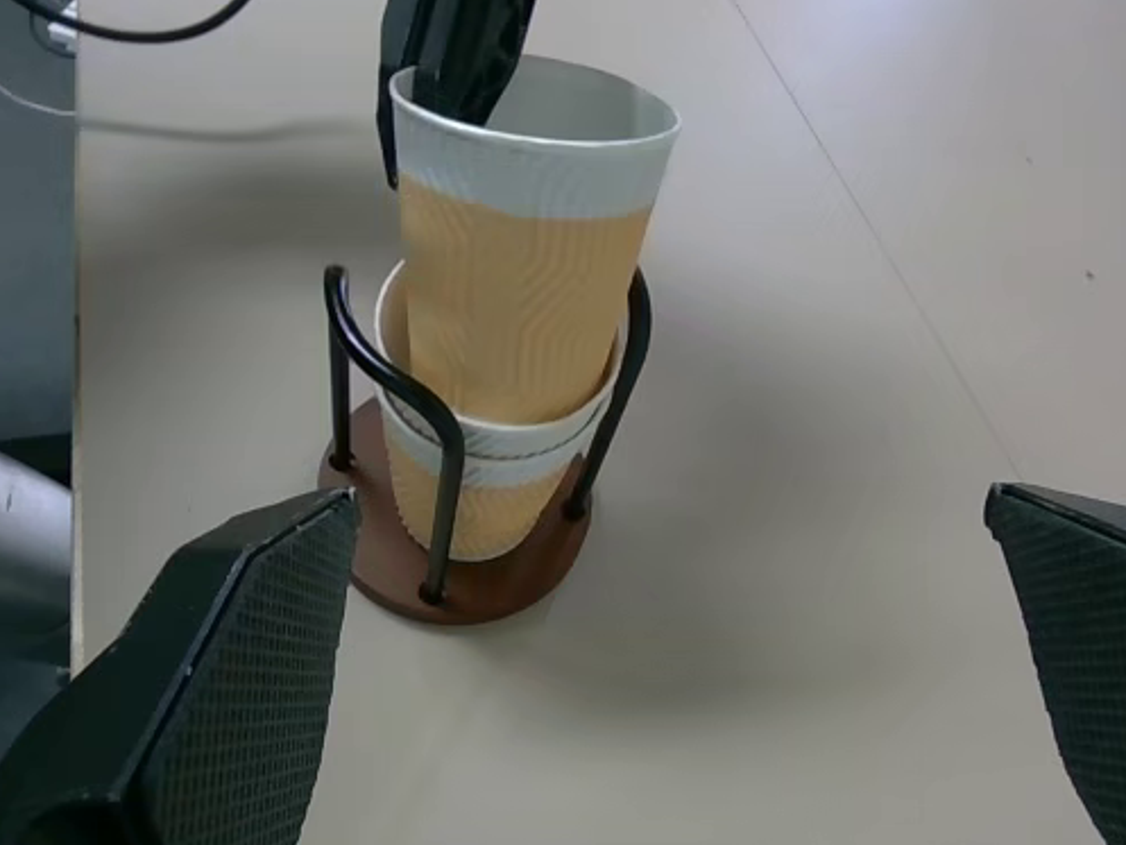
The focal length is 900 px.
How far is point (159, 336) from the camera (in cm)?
35.8
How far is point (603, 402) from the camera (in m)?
0.259
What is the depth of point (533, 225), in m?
0.201
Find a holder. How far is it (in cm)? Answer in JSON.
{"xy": [413, 581], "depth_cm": 31.1}
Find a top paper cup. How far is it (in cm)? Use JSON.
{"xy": [524, 207], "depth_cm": 19.7}
